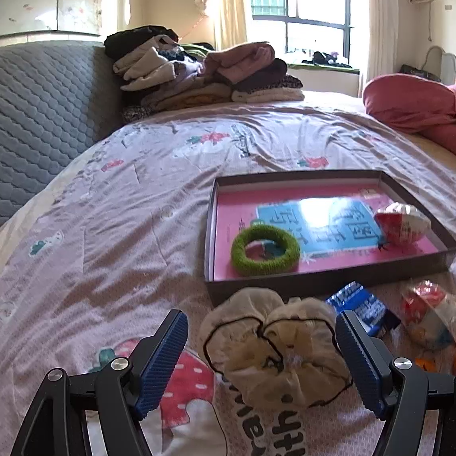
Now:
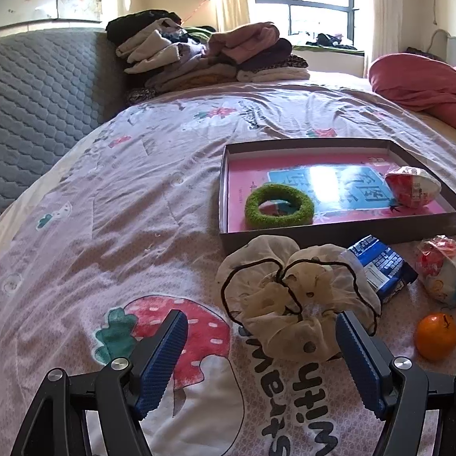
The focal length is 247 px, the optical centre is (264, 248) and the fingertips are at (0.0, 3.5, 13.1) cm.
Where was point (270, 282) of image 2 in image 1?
[251, 336]
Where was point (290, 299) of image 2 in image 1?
[270, 350]
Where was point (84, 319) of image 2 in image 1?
[77, 357]
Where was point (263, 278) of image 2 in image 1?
[244, 331]
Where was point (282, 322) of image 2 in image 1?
[261, 375]
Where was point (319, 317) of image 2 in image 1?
[298, 368]
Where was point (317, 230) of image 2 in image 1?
[300, 279]
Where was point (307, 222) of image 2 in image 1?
[292, 268]
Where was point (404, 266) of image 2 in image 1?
[386, 315]
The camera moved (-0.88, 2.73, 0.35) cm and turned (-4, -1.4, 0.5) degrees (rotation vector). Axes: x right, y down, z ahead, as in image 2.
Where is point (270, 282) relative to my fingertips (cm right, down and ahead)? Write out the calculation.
Same point in image 1: (251, 336)
Lens distortion: too large to triangulate
Estimated depth ≈ 15.9 cm
Right of the camera = (x - centre x) × depth / focal length = (270 - 264) × 15.9 / 247 = 0.4 cm
Down from the camera = (y - centre y) × depth / focal length = (282 - 248) × 15.9 / 247 = 2.2 cm
From the fingertips = (right, down, depth) - fingertips = (0.4, 2.2, 15.9) - (0.0, 3.5, 13.1) = (0.4, -1.3, 2.8) cm
Would the fingertips close on that exact spot? no
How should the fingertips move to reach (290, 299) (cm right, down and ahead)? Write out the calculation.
Same point in image 1: (270, 350)
Lens distortion: too large to triangulate
Estimated depth ≈ 16.4 cm
Right of the camera = (x - centre x) × depth / focal length = (290 - 264) × 16.4 / 247 = 1.7 cm
Down from the camera = (y - centre y) × depth / focal length = (299 - 248) × 16.4 / 247 = 3.4 cm
From the fingertips = (right, down, depth) - fingertips = (1.7, 3.4, 16.4) - (0.0, 3.5, 13.1) = (1.7, -0.1, 3.3) cm
Would the fingertips close on that exact spot? no
